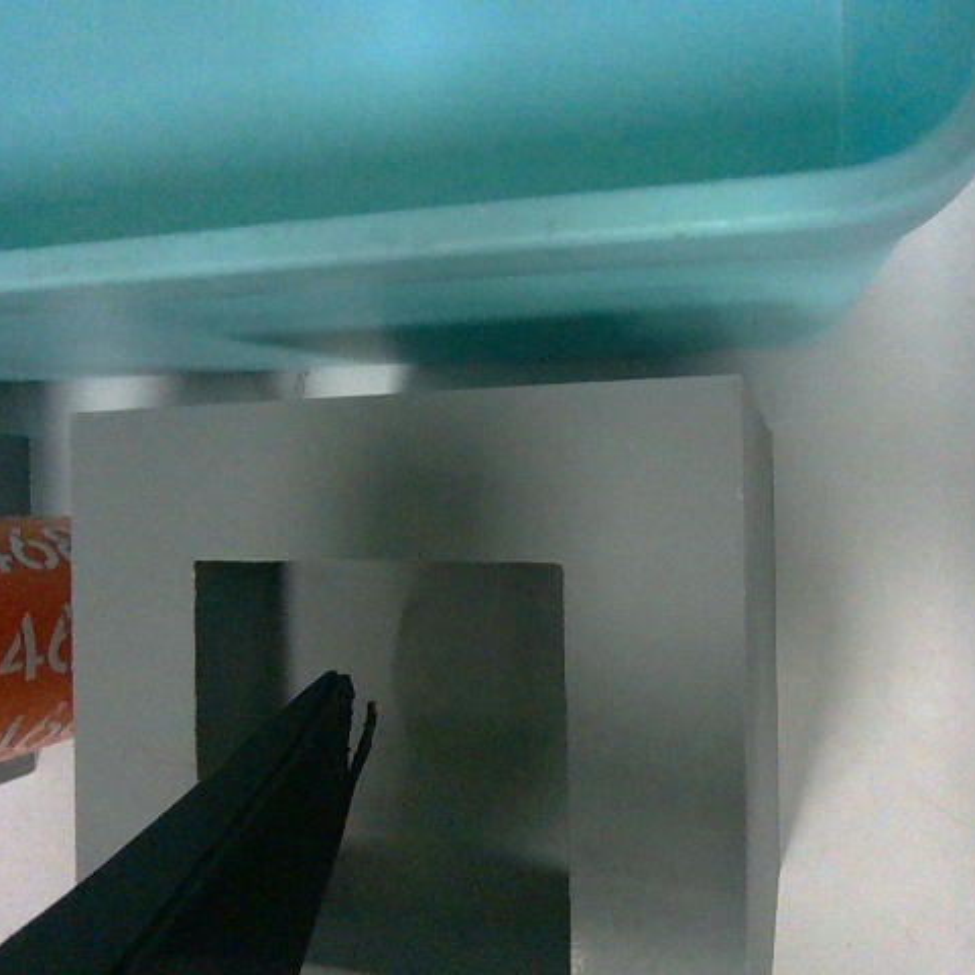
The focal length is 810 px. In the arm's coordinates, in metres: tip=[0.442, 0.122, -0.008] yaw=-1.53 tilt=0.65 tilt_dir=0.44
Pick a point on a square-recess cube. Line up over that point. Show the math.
Square-recess cube: at (514, 807)
Where the gripper would land: (646, 678)
Gap right in the image ≈ -0.019 m
Gap up in the image ≈ -0.019 m
Image right, in the arm's axes = (cos(yaw), sin(yaw)) = (cos(-1.53), sin(-1.53)) = (0.041, -0.999)
Image up, in the arm's axes = (-sin(yaw), cos(yaw)) = (0.999, 0.041)
Move = gap right * image right + gap up * image up = -0.019 * (0.041, -0.999) + (-0.019) * (0.999, 0.041) = (-0.020, 0.018) m
New position = tip + move = (0.442, 0.122) + (-0.020, 0.018) = (0.422, 0.140) m
Distance to move = sqrt((-0.020)^2 + 0.018^2) = 0.027 m
Lined up to begin with (within 0.02 m)? 0.027 >= 0.02, so no
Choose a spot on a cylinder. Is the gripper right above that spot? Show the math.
Cylinder: at (1, 569)
Where the gripper would land: (646, 678)
Gap right in the image ≈ -0.116 m
Gap up in the image ≈ 0.010 m
Image right, in the arm's axes = (cos(yaw), sin(yaw)) = (cos(-1.53), sin(-1.53)) = (0.041, -0.999)
Image up, in the arm's axes = (-sin(yaw), cos(yaw)) = (0.999, 0.041)
Move = gap right * image right + gap up * image up = -0.116 * (0.041, -0.999) + 0.010 * (0.999, 0.041) = (0.005, 0.116) m
New position = tip + move = (0.442, 0.122) + (0.005, 0.116) = (0.447, 0.238) m
Distance to move = sqrt(0.005^2 + 0.116^2) = 0.116 m
Lined up (within 0.02 m)? 0.116 >= 0.02, so no
